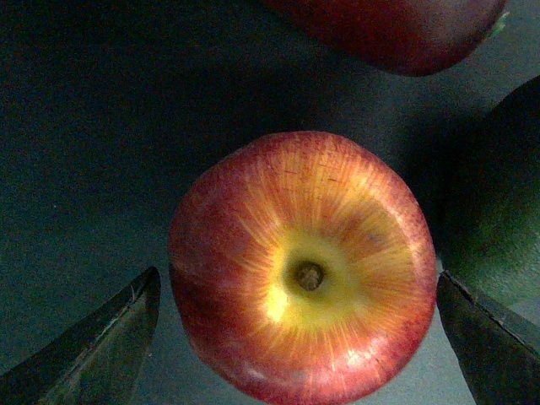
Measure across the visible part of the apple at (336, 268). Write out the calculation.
Real size ≈ 6.7 cm
Opposite edges: (170, 268), (434, 268)
Size in the image = 434 − 170 = 264 px
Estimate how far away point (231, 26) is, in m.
0.133
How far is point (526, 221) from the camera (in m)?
0.100
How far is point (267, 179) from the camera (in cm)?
7.8
